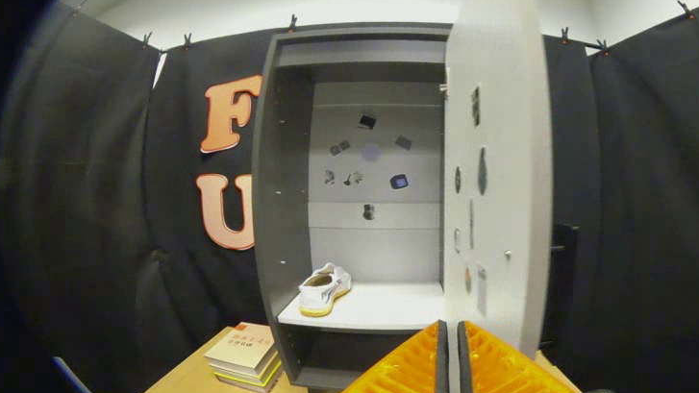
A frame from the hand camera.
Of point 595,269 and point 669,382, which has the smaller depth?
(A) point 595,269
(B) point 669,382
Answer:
B
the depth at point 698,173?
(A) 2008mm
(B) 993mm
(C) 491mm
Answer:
C
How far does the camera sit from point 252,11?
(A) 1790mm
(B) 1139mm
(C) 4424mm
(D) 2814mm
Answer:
B
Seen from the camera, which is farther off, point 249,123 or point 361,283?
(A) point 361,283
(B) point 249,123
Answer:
B
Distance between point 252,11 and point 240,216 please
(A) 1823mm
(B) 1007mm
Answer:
B
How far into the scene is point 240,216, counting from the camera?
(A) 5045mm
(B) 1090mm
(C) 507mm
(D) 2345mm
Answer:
B
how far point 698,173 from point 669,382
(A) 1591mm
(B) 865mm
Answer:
B
